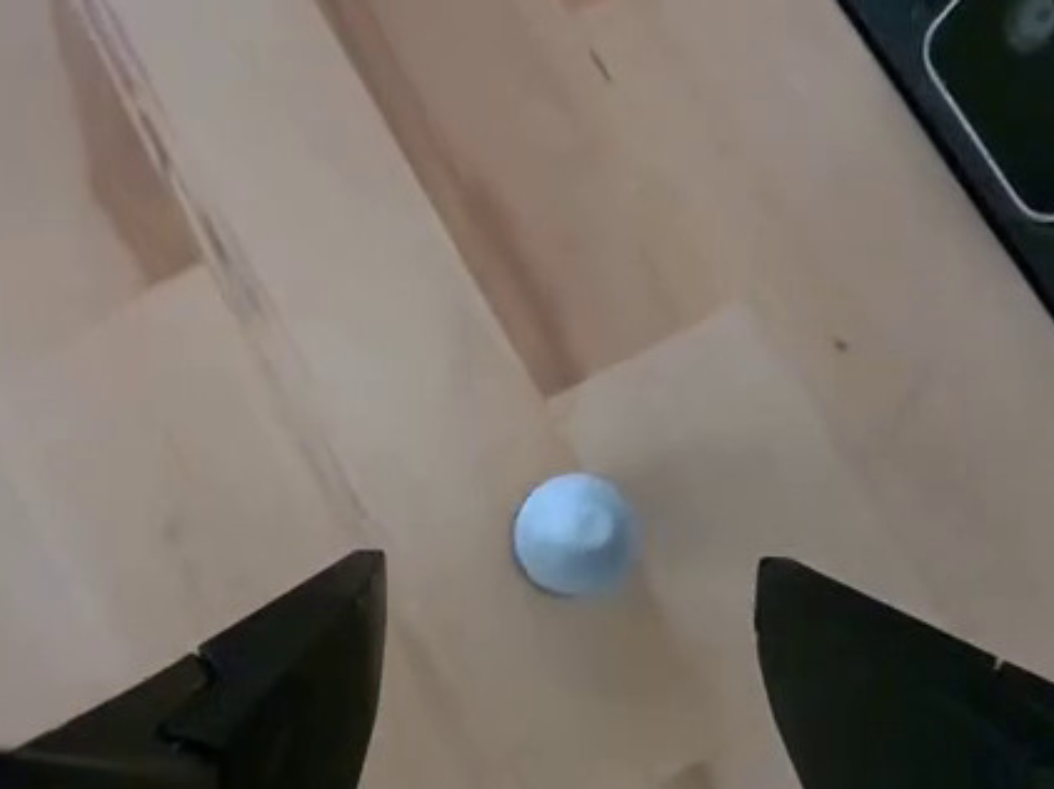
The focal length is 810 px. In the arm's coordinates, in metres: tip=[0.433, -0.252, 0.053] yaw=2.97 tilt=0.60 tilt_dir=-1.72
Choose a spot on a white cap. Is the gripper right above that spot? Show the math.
White cap: pixel (575, 530)
Where the gripper would land: (573, 614)
Gap right in the picture ≈ -0.001 m
Gap up in the picture ≈ 0.008 m
Picture right, in the arm's axes = (cos(yaw), sin(yaw)) = (cos(2.97), sin(2.97)) = (-0.985, 0.171)
Picture up, in the arm's axes = (-sin(yaw), cos(yaw)) = (-0.171, -0.985)
Move = gap right * picture right + gap up * picture up = -0.001 * (-0.985, 0.171) + 0.008 * (-0.171, -0.985) = (0.000, -0.008) m
New position = tip + move = (0.433, -0.252) + (0.000, -0.008) = (0.433, -0.260) m
Distance to move = sqrt(0.000^2 + (-0.008)^2) = 0.008 m
Lined up (within 0.02 m)? 0.008 < 0.02, so yes
